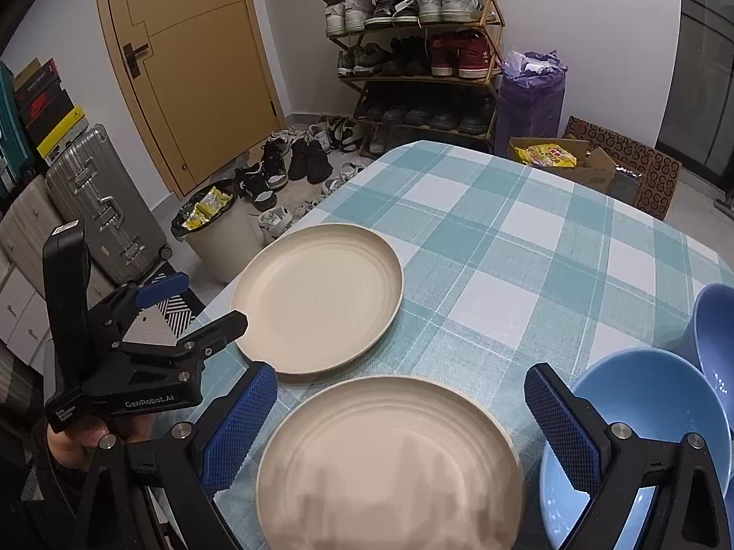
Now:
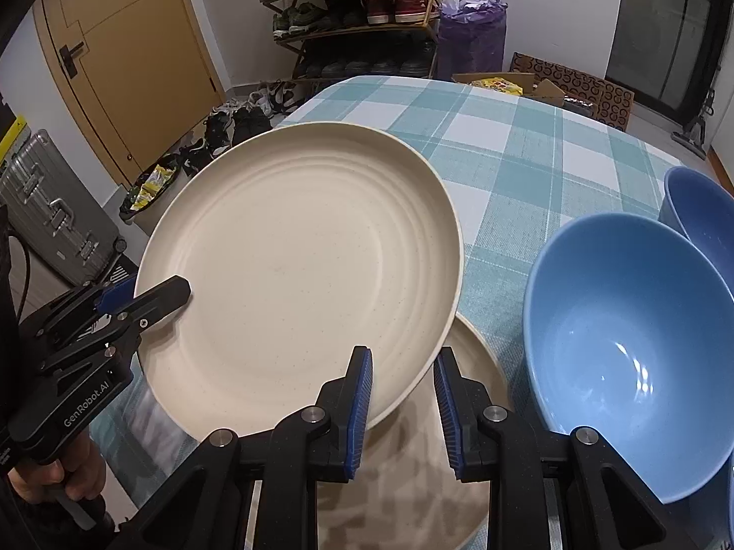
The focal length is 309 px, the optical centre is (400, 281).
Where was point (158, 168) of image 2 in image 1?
[214, 190]
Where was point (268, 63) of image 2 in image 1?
[330, 96]
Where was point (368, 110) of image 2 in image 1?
[430, 187]
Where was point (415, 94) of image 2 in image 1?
[477, 173]
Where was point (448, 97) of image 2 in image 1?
[507, 179]
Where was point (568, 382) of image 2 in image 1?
hidden
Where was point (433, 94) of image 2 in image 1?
[494, 174]
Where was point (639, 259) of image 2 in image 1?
[654, 384]
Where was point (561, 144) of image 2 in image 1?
[608, 241]
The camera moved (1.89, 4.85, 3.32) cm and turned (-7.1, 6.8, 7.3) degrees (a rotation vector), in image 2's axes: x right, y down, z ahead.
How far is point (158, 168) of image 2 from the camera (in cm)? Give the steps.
In image 1: (214, 190)
Lens distortion: too large to triangulate
Estimated depth: about 70.0 cm
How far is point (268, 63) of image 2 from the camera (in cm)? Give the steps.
In image 1: (330, 96)
Lens distortion: too large to triangulate
Estimated depth: about 133.4 cm
